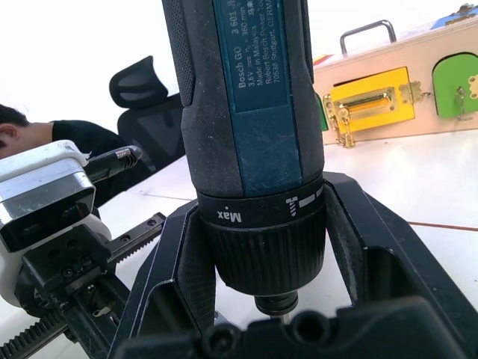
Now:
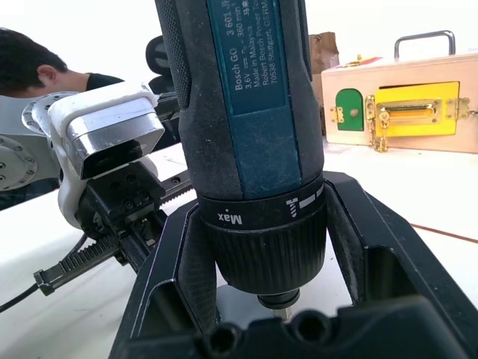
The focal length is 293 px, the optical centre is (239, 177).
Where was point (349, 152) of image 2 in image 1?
hidden
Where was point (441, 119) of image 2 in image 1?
[398, 105]
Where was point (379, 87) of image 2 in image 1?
[334, 85]
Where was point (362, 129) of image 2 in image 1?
[327, 129]
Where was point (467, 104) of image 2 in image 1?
[419, 87]
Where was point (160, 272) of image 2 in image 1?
on the gripper
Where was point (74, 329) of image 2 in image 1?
out of view
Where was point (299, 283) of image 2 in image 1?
on the gripper
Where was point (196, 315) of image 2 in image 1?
on the gripper
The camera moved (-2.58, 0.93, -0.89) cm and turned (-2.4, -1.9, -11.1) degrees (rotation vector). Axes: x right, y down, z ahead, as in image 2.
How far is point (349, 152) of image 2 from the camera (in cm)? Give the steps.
In image 1: hidden, so can't triangulate
Depth ~ 42.5 cm
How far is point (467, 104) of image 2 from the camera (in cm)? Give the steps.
In image 1: (419, 87)
Lens distortion: too large to triangulate
Depth ~ 32.7 cm
